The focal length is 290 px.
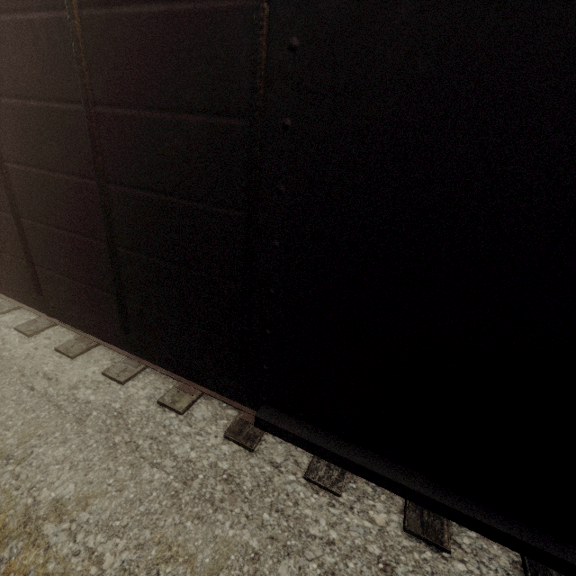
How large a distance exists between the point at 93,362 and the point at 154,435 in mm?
1733

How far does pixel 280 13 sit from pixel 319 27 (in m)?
0.21

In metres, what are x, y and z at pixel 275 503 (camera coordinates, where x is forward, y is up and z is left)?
(2.91, -2.18, 0.12)

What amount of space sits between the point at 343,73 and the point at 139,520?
12.8 ft

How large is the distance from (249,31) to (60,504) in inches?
164

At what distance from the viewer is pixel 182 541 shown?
2.64 metres

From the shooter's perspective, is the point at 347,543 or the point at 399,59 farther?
the point at 347,543

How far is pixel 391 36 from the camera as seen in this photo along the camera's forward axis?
1.23 meters

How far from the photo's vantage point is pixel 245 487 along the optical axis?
3020mm

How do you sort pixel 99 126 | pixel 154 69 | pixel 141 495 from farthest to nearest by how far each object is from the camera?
pixel 141 495, pixel 99 126, pixel 154 69

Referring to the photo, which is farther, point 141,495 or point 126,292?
point 141,495

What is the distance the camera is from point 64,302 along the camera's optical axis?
3.12m

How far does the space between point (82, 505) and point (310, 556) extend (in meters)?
2.24

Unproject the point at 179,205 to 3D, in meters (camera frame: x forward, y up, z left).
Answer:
(2.01, 0.58, 0.76)

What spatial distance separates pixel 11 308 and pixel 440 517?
284 inches

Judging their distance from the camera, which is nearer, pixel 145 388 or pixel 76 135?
pixel 76 135

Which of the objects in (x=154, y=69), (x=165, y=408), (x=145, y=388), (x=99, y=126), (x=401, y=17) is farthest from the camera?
(x=145, y=388)

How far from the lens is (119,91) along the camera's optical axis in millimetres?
1875

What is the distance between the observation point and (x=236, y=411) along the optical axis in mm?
3807

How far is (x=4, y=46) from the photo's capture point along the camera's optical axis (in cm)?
214

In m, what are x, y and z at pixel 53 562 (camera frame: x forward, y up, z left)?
(2.48, -2.36, 2.02)

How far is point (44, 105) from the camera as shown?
219cm

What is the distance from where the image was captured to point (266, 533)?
2.76 meters
